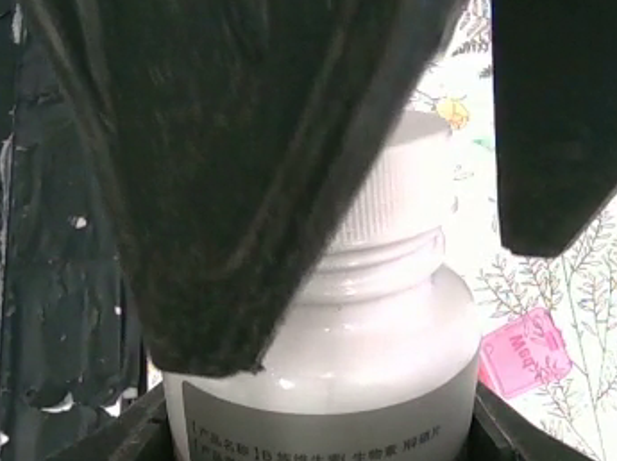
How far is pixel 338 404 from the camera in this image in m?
0.091

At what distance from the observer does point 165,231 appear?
66 mm

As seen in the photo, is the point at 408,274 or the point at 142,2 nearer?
the point at 142,2

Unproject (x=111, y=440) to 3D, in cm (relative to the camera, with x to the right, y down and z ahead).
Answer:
(-2.9, 3.1, 10.3)

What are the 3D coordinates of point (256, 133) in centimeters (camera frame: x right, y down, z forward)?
(-0.4, -0.8, 5.7)

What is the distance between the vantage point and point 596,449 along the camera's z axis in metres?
0.293

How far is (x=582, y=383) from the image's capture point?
0.995 ft

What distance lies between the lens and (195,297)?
6.6cm

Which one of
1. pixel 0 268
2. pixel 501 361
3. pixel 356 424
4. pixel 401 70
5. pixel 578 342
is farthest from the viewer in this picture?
pixel 0 268

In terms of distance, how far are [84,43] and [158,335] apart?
0.028 metres

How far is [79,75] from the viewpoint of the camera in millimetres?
66

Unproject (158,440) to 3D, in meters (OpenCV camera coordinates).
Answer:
(-0.024, 0.033, 0.109)

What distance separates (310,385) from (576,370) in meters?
0.250

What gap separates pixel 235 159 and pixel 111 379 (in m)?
0.301

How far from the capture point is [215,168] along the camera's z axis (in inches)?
2.39

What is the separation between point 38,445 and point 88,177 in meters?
0.138

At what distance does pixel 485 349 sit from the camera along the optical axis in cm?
28.9

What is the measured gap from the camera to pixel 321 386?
0.297ft

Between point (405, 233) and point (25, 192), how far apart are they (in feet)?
1.066

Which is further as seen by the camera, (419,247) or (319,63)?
(419,247)

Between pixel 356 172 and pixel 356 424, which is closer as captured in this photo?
pixel 356 172

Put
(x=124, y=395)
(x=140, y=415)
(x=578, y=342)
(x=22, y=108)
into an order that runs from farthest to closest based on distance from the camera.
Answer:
1. (x=22, y=108)
2. (x=124, y=395)
3. (x=578, y=342)
4. (x=140, y=415)
